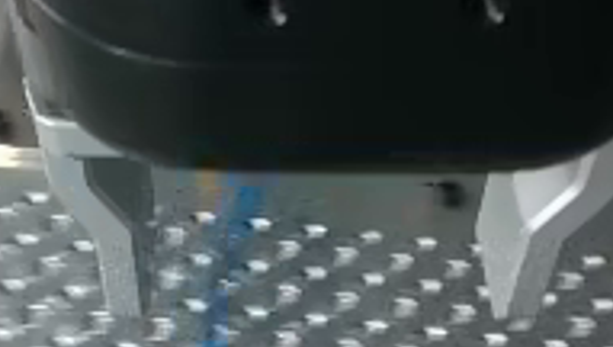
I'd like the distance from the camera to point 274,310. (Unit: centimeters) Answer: Approx. 32.1 cm
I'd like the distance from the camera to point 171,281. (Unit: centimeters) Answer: Approx. 32.4 cm
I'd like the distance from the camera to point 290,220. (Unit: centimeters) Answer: Approx. 35.1 cm
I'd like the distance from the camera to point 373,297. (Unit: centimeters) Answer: Approx. 33.0 cm
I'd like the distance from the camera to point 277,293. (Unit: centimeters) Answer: Approx. 32.6 cm
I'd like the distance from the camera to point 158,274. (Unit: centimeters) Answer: Approx. 32.4 cm
